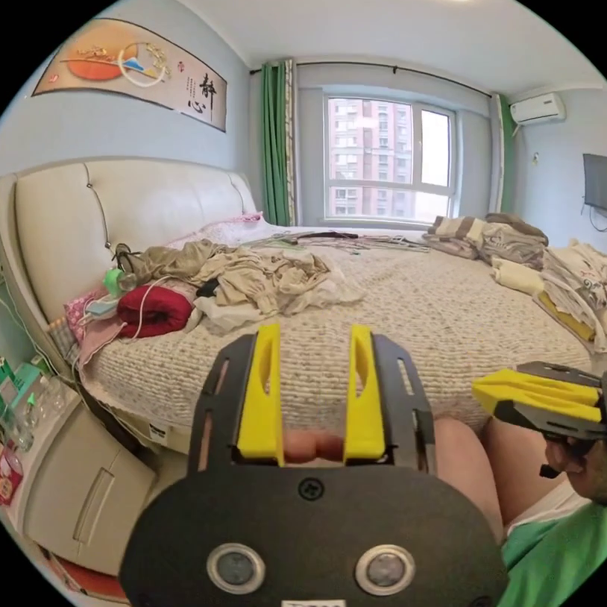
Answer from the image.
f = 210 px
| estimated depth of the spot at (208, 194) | 1.23 m |
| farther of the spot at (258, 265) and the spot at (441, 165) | the spot at (441, 165) |
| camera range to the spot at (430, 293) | 0.56 m |
